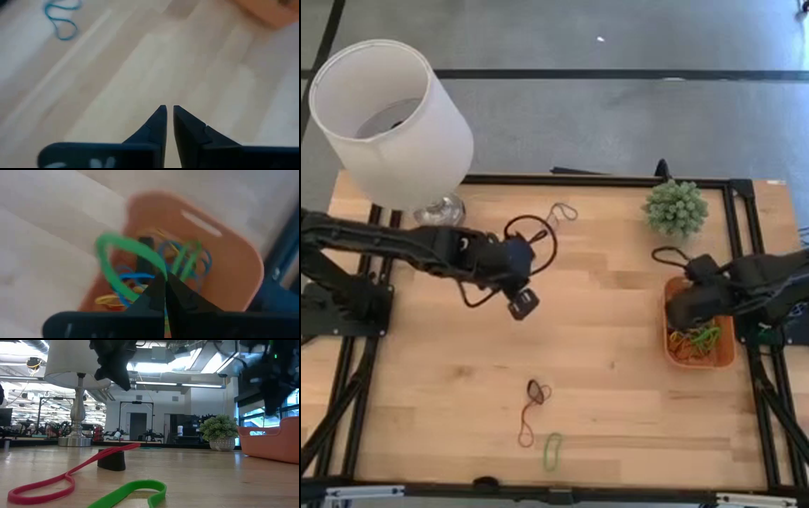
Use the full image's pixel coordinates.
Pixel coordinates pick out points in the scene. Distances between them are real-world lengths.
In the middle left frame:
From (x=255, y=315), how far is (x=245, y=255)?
134 mm

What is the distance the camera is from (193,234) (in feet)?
0.629

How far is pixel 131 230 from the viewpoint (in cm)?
18.3

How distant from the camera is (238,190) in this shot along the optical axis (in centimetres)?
20.9

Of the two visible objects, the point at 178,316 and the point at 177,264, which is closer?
the point at 178,316

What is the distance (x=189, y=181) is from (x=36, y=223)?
0.218 m

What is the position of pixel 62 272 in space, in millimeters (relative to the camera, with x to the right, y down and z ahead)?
(-124, 27, 215)

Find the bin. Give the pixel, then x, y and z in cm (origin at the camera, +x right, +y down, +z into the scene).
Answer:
(233,249), at (8.7, -0.4, 15.7)

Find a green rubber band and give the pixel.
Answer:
(109,247)

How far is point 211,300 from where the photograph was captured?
18.8cm

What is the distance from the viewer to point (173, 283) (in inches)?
3.24

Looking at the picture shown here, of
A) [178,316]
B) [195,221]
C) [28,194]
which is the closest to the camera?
[178,316]

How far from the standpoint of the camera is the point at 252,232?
0.214 m

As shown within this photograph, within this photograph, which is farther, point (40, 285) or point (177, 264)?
point (40, 285)

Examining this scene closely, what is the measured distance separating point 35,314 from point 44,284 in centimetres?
4.7

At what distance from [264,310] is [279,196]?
0.159 metres

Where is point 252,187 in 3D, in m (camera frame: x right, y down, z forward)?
(0.144, -0.091, 0.209)

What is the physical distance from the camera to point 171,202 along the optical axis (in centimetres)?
14.3

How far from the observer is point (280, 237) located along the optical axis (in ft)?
0.703
